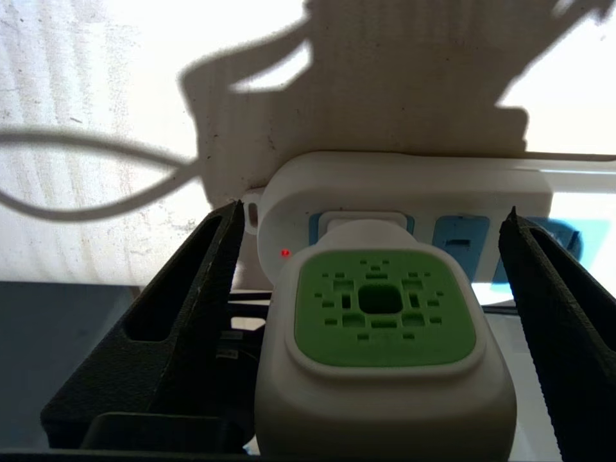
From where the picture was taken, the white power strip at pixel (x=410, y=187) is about 135 mm away.
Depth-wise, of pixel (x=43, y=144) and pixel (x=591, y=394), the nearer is pixel (x=591, y=394).
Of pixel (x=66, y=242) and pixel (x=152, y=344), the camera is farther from pixel (x=66, y=242).
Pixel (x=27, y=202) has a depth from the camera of 183 mm.
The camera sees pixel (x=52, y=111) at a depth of 158 mm.
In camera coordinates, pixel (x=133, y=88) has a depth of 150 mm.
